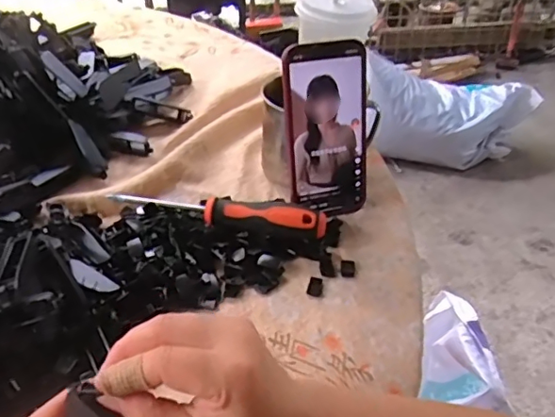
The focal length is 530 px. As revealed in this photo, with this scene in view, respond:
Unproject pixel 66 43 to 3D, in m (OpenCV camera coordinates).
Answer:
(-0.242, -0.188, 0.610)

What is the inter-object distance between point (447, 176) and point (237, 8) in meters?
0.884

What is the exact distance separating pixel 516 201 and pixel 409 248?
124.0 cm

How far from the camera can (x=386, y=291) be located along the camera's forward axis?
0.450 metres

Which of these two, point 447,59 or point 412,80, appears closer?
point 412,80

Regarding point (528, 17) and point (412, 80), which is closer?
point (412, 80)

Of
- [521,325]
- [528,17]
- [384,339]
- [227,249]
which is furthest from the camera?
[528,17]

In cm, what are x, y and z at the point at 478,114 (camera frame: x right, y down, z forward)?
(57.4, -26.7, 152.9)

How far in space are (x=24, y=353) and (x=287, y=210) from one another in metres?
0.237

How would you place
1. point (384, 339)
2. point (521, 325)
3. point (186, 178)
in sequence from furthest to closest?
point (521, 325)
point (186, 178)
point (384, 339)

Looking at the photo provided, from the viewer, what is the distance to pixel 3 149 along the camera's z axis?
19.78 inches

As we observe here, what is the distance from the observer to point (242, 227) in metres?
0.480

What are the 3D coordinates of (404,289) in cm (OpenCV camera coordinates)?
(10.9, 7.0, 45.1)

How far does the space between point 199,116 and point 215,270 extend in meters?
0.232

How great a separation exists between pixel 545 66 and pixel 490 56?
18.3 centimetres

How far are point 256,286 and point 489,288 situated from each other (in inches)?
43.50

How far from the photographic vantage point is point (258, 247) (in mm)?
466

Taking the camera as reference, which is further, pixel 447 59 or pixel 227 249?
pixel 447 59

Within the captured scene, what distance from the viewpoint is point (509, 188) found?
1.612 m

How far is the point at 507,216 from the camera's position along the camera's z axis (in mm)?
1545

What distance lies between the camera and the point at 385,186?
549 mm

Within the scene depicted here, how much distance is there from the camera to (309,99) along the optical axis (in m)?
0.468

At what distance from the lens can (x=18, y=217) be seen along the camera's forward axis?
1.426 feet
